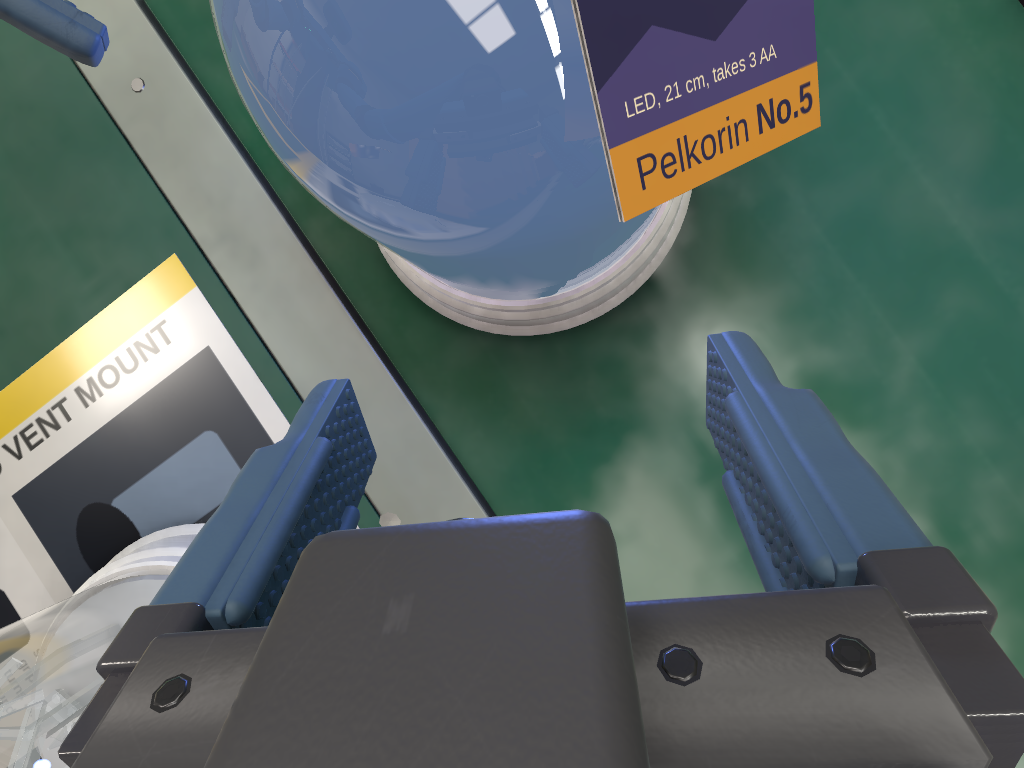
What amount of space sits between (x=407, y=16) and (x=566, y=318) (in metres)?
0.18

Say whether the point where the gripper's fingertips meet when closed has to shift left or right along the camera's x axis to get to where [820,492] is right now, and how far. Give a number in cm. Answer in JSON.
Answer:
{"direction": "right", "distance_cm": 4.6}

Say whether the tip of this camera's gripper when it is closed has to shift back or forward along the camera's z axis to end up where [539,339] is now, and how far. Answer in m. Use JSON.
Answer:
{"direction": "forward", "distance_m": 0.131}

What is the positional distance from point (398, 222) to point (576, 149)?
47mm

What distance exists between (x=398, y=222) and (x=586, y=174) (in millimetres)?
48

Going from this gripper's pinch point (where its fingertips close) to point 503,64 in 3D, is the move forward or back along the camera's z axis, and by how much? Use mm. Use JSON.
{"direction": "back", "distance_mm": 48}

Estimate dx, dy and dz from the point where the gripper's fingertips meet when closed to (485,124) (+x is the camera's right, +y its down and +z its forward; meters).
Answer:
(-0.010, -0.057, -0.041)

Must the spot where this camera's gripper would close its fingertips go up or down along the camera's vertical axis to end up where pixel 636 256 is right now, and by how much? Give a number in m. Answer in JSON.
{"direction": "up", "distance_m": 0.060}

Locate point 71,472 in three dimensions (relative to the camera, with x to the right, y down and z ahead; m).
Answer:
(-0.243, 0.049, 0.314)

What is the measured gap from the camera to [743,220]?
0.28 meters

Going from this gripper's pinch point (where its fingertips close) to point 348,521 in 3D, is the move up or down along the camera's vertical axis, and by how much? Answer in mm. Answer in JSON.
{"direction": "down", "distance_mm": 30}

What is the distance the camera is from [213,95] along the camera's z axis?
1.002 feet

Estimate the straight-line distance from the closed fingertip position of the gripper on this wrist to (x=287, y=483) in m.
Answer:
0.07

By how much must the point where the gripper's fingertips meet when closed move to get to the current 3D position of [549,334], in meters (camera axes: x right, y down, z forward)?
(0.014, -0.029, 0.130)

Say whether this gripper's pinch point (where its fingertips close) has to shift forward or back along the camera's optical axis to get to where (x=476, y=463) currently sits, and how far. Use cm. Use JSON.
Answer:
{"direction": "forward", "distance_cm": 13.6}

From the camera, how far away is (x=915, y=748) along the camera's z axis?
0.05 meters

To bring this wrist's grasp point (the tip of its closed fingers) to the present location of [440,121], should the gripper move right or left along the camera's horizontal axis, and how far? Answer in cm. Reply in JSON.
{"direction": "left", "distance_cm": 1.9}

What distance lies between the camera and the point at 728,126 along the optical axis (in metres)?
0.12

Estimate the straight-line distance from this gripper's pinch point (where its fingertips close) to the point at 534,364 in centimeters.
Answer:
13.2

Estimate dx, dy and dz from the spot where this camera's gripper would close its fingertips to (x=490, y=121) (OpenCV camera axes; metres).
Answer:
(-0.009, -0.058, -0.042)
